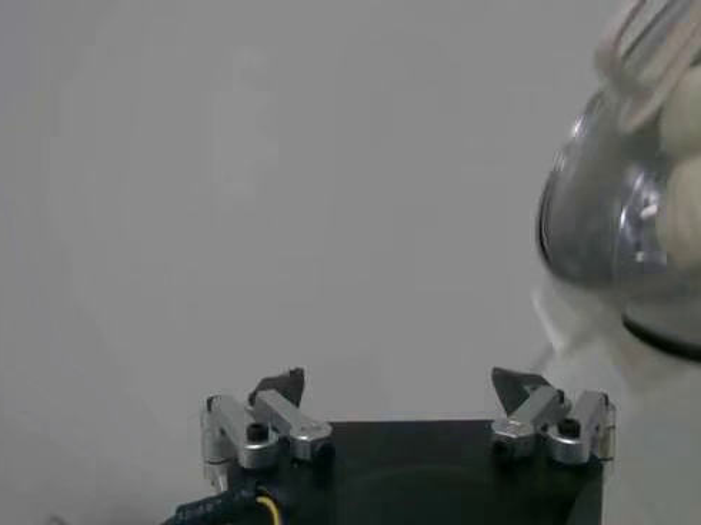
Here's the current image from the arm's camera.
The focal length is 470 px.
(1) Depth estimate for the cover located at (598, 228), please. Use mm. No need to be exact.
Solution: ~361 millimetres
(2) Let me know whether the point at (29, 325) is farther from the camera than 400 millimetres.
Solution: yes
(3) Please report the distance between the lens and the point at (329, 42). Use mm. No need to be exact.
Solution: ~543 millimetres
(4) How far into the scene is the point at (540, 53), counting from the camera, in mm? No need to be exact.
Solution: ~516 millimetres
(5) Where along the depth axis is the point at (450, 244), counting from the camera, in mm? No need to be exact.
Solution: ~593 millimetres
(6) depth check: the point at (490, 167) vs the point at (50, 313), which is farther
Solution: the point at (50, 313)
